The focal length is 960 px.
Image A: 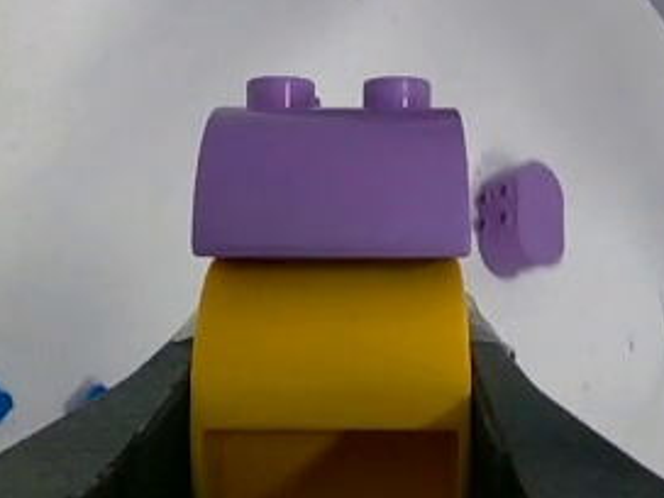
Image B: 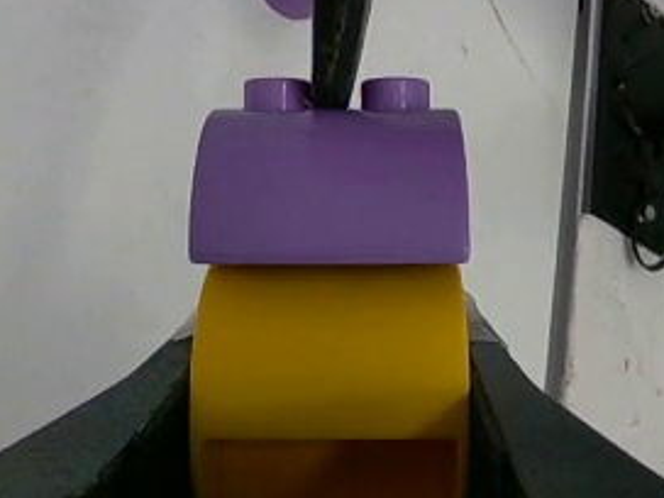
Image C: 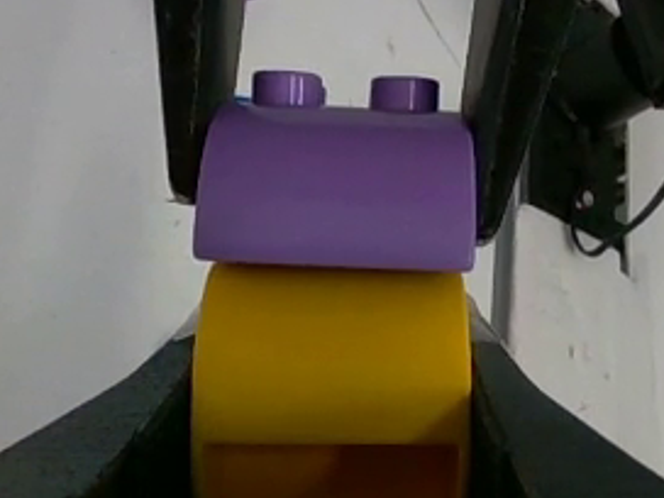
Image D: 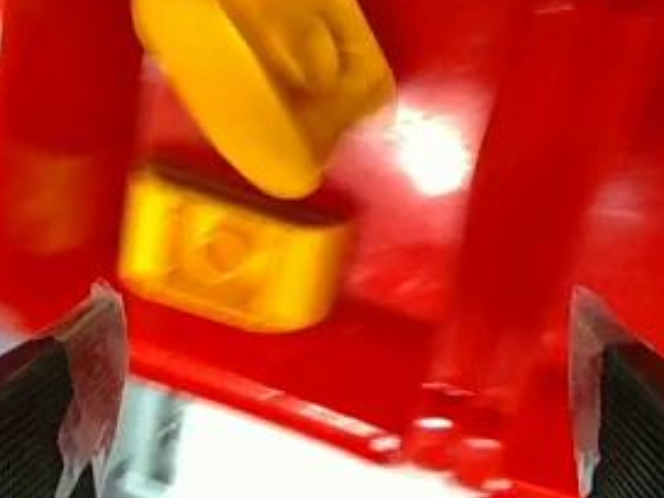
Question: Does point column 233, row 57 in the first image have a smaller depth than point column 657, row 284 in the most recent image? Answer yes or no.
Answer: no

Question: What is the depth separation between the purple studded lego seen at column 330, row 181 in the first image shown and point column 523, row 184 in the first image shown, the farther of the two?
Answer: around 41.7 cm

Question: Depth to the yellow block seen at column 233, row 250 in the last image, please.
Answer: around 26.2 cm

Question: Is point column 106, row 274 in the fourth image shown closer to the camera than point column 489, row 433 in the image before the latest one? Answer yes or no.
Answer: no

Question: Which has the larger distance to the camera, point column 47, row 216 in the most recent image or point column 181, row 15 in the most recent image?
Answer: point column 47, row 216 in the most recent image

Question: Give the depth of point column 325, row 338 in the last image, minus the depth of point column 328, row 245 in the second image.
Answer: 16.3 cm

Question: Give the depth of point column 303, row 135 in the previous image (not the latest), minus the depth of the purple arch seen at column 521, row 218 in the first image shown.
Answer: -40.4 cm

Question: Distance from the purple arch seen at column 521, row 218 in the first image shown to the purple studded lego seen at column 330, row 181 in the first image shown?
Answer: around 42.1 cm

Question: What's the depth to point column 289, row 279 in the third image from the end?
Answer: around 11.3 cm

